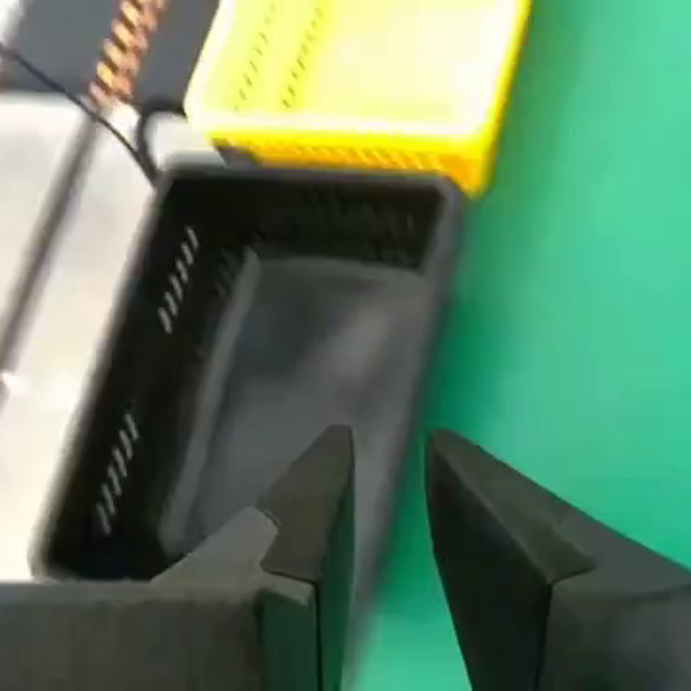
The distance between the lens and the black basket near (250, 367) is 26.0 centimeters.
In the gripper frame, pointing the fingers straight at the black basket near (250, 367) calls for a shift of 4.5 centimeters left and 4.0 centimeters down.
